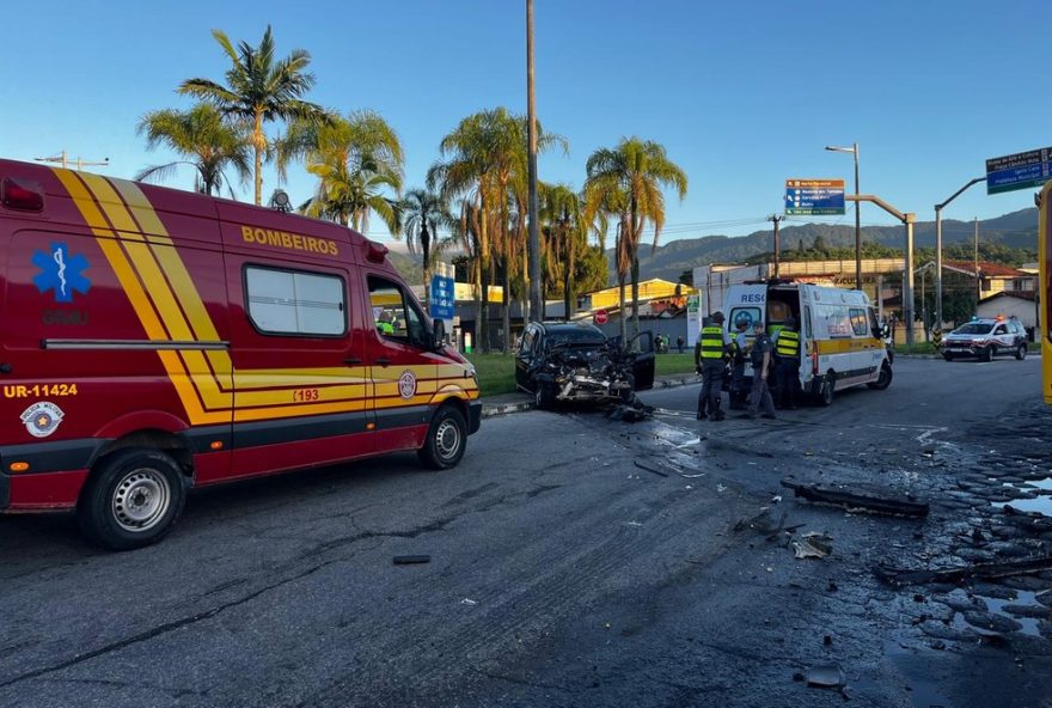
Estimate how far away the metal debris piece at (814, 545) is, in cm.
529.7
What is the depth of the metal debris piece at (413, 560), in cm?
501.0
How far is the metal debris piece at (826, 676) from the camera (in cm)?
335.5
